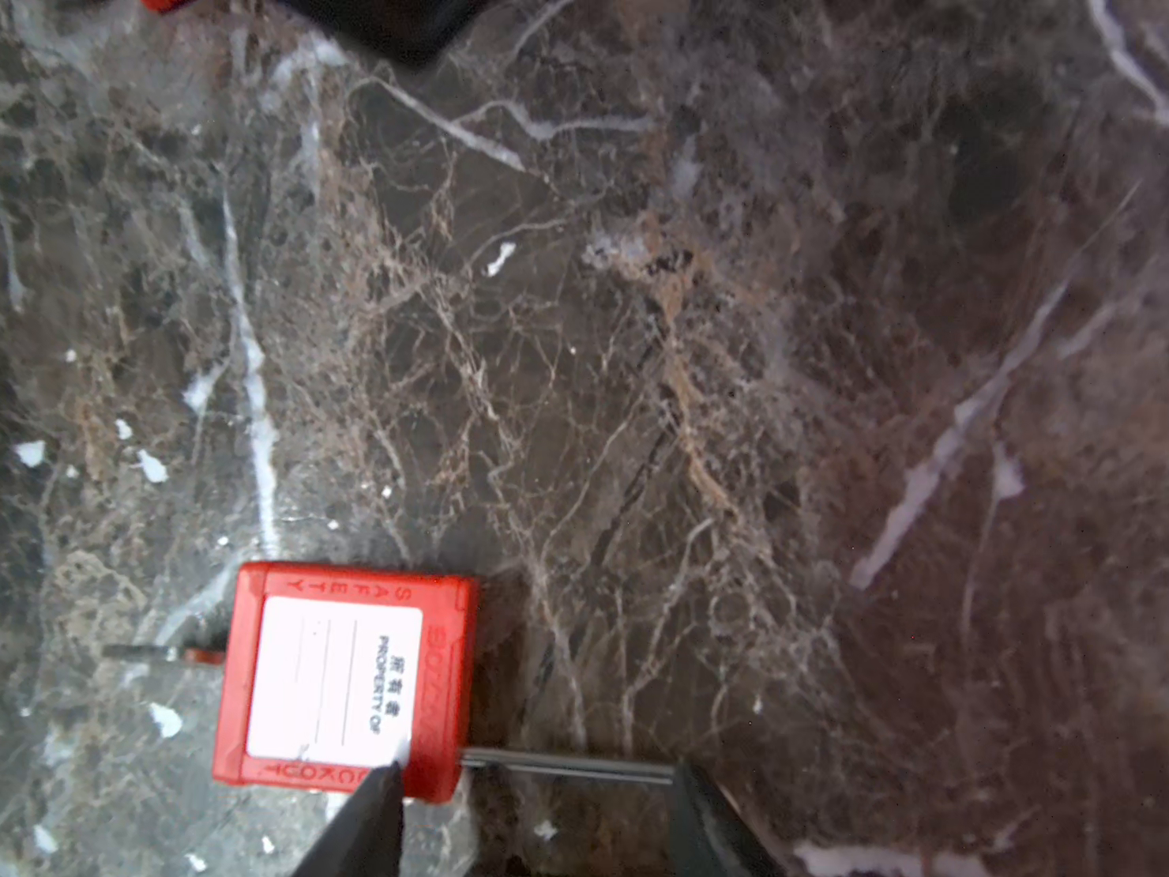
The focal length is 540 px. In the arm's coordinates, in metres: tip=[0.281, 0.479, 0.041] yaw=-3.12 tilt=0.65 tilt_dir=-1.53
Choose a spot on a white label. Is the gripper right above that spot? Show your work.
White label: pixel (340, 653)
Going straight down, the gripper lands at: (526, 755)
Gap right in the picture ≈ -0.035 m
Gap up in the picture ≈ 0.022 m
Picture right, in the arm's axes = (cos(yaw), sin(yaw)) = (cos(-3.12), sin(-3.12)) = (-1.000, -0.022)
Picture up, in the arm's axes = (-sin(yaw), cos(yaw)) = (0.022, -1.000)
Move = gap right * picture right + gap up * picture up = -0.035 * (-1.000, -0.022) + 0.022 * (0.022, -1.000) = (0.035, -0.021) m
Target = tip + move = (0.281, 0.479) + (0.035, -0.021) = (0.316, 0.458) m
Distance to move = sqrt(0.035^2 + (-0.021)^2) = 0.041 m
Lined up (within 0.02 m)? 0.041 >= 0.02, so no
